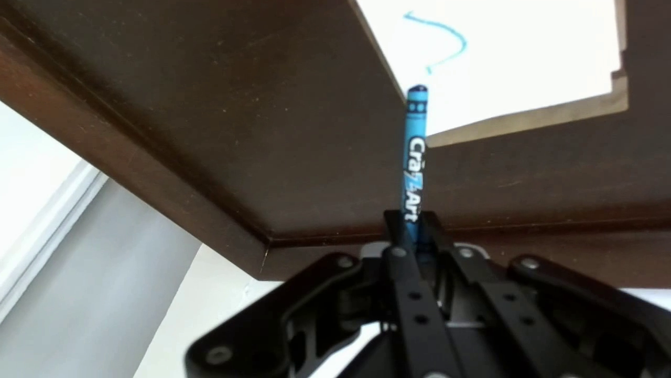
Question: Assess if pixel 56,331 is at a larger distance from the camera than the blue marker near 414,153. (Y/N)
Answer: Y

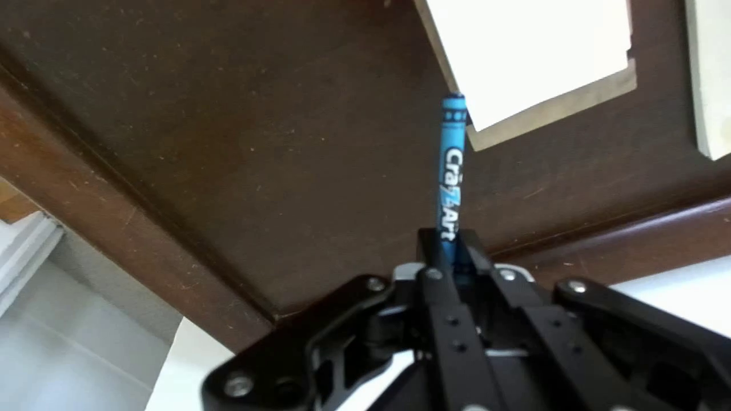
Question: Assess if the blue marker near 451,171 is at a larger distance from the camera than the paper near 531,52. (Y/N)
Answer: N

